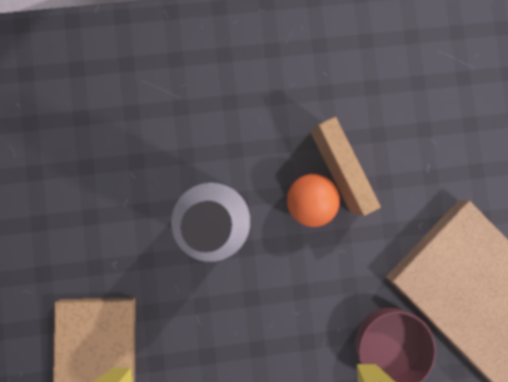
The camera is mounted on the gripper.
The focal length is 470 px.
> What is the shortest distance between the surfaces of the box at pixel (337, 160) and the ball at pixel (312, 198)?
approx. 6 mm
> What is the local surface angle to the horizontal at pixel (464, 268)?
approx. 0 deg
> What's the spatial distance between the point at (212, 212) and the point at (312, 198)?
approx. 114 mm
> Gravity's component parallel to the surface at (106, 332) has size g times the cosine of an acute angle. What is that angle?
approx. 90 deg
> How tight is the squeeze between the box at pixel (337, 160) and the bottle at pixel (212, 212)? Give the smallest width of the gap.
approx. 78 mm
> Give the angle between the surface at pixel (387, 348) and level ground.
approx. 0 deg
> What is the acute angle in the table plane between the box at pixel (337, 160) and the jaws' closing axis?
approx. 65 deg
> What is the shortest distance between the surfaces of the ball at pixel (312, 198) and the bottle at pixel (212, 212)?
approx. 33 mm
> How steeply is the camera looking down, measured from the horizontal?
approx. 89 deg
